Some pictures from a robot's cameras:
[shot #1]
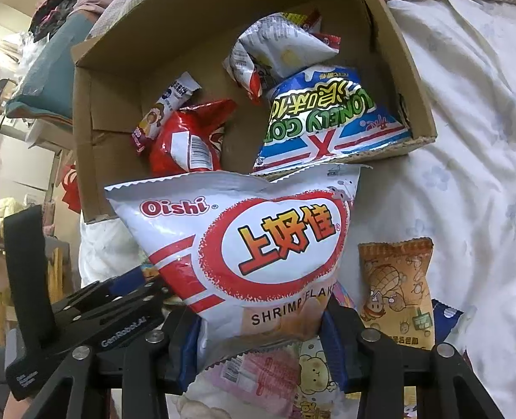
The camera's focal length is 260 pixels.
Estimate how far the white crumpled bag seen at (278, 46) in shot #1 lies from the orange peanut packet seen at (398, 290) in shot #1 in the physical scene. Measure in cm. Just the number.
18.2

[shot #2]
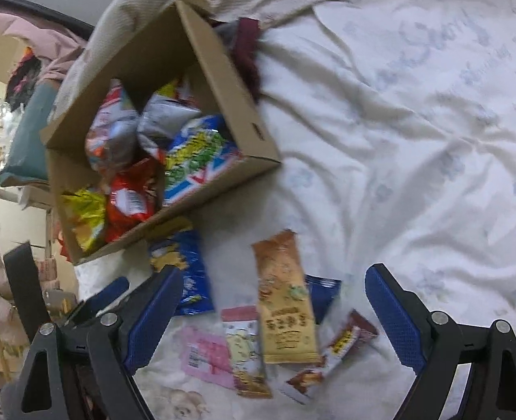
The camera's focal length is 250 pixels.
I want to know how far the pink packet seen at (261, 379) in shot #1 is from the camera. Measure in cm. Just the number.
18.2

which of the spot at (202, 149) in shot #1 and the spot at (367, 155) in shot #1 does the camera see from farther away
spot at (202, 149) in shot #1

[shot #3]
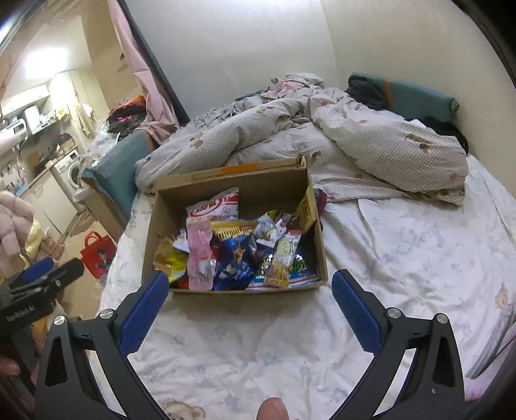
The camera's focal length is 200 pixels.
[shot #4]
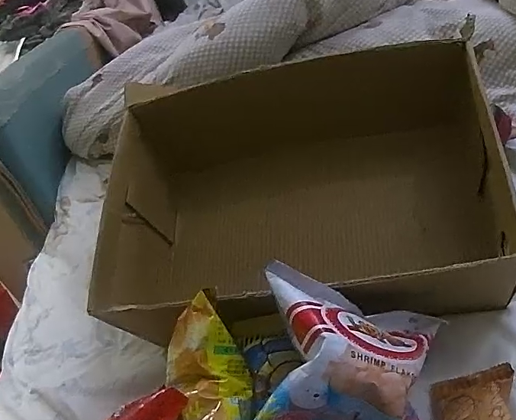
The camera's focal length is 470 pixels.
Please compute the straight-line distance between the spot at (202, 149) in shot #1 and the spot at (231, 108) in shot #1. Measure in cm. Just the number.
5.3

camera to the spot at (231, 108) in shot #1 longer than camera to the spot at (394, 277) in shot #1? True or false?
true

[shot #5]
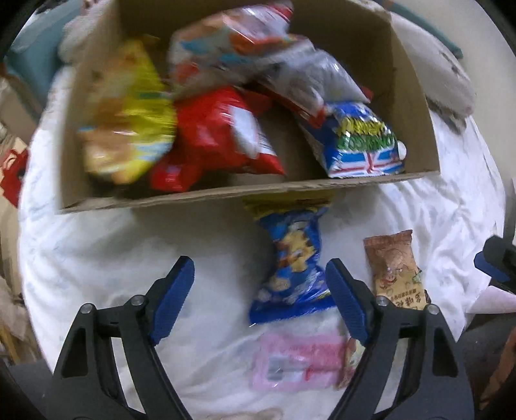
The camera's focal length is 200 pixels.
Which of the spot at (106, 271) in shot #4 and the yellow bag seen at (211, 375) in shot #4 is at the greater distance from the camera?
spot at (106, 271) in shot #4

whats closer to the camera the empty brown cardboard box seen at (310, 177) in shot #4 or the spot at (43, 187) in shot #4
empty brown cardboard box seen at (310, 177) in shot #4

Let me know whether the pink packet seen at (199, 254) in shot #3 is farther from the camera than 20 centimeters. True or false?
true

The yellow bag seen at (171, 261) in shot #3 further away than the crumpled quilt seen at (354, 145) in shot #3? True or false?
false

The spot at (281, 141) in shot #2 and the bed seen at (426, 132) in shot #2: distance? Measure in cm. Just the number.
14.0

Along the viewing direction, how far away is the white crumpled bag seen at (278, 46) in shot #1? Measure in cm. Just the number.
15.9

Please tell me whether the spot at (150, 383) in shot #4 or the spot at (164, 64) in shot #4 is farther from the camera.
spot at (164, 64) in shot #4

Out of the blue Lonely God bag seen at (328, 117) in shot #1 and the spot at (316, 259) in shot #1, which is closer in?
spot at (316, 259) in shot #1

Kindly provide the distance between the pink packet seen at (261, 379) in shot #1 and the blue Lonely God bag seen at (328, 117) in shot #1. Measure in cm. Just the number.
20.6

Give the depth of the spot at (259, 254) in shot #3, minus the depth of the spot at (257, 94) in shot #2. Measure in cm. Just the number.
4.6

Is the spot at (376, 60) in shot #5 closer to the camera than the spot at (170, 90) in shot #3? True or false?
true

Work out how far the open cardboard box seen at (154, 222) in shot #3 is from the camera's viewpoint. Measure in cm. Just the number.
33.2

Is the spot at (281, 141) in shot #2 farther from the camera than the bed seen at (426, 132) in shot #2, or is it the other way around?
spot at (281, 141) in shot #2

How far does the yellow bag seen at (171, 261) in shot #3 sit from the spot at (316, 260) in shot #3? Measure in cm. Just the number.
23.2

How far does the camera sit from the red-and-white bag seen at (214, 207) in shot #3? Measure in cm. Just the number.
33.5

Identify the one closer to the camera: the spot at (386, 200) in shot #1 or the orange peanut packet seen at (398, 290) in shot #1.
orange peanut packet seen at (398, 290) in shot #1

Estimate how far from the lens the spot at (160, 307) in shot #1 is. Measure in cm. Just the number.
15.2

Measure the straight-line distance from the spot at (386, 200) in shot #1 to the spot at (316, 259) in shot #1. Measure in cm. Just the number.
11.6

